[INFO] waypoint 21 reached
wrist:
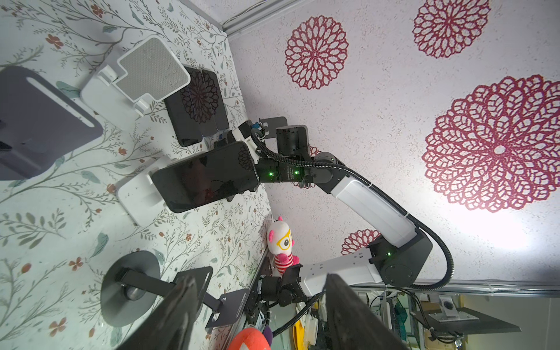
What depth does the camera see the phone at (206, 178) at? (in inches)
11.3
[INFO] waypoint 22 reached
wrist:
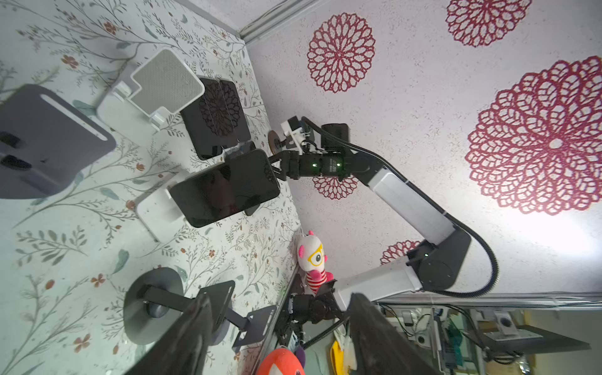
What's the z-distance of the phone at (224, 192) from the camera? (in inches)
11.7
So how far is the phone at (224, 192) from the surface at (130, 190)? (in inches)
4.8
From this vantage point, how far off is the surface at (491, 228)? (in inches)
26.2
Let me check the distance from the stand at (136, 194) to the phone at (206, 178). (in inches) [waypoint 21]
4.1
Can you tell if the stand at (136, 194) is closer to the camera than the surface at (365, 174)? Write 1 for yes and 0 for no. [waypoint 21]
1
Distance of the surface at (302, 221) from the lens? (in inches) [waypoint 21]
33.6
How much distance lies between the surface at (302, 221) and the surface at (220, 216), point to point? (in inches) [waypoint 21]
18.7
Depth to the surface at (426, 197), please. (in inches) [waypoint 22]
17.5
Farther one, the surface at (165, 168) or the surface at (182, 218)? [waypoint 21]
surface at (182, 218)
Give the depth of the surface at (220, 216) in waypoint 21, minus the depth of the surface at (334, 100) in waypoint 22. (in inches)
-9.1
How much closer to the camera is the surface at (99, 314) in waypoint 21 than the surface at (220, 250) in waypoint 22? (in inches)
7.1
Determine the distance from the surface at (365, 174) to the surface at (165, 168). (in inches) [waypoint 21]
27.2
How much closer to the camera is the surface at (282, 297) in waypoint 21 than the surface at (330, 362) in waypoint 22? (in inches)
10.2
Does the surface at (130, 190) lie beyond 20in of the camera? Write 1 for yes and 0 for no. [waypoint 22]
0
